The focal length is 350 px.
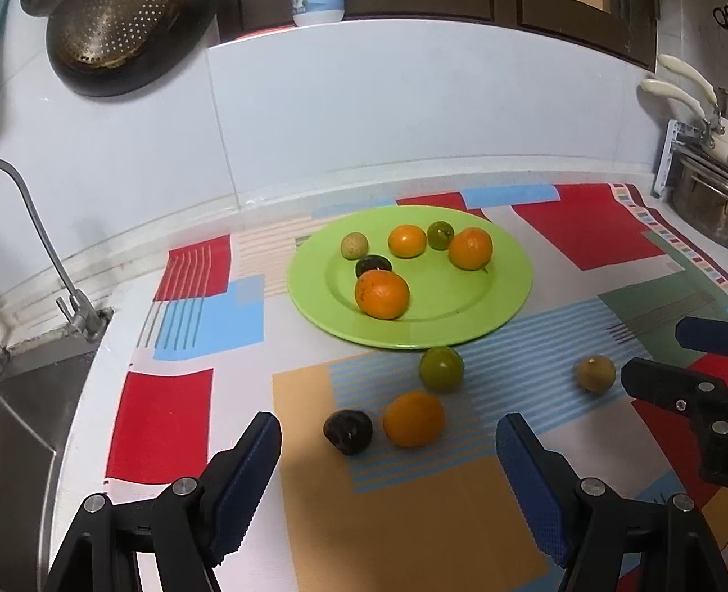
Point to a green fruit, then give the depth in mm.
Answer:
(441,369), 204 mm

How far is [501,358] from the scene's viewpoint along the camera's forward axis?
0.750 feet

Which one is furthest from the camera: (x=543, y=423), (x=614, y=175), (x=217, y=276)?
(x=614, y=175)

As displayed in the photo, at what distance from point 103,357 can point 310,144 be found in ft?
1.06

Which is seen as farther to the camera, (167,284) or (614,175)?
(614,175)

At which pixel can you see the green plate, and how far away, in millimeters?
[505, 305], 248 millimeters

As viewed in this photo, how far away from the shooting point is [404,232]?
317 mm

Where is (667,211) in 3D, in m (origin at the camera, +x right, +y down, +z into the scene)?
(0.522, -0.165, 0.418)

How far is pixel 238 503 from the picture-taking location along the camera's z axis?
73 mm

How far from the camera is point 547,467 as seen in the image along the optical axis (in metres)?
0.07

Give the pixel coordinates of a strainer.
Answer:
(116, 6)

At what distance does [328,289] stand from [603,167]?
1.600ft

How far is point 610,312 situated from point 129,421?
0.41 metres

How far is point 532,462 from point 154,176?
44.0 centimetres

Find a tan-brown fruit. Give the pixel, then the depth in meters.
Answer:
[596,373], 0.183 meters

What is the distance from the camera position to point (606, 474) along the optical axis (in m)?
0.15

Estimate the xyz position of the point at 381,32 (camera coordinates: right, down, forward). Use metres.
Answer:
(0.013, -0.291, 0.298)

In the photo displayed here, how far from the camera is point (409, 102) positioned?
35.7 cm

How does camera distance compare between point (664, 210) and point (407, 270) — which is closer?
point (407, 270)

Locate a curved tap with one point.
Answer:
(42,232)

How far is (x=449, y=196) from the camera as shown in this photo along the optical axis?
41.3cm

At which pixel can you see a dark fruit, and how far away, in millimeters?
(348, 431), 176 millimeters

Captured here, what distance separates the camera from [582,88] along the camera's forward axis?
359 mm
